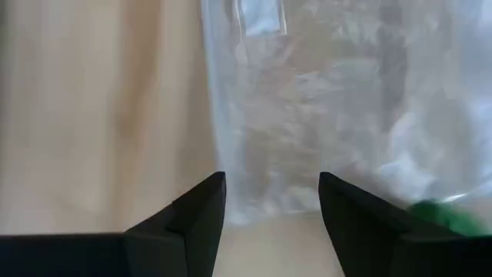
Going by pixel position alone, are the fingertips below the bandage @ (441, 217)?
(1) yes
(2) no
(2)
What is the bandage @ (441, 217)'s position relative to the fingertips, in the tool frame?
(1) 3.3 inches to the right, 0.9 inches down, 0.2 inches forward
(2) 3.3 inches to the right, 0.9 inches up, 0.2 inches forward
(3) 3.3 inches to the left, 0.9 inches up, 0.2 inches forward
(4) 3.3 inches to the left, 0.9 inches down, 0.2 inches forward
(1)
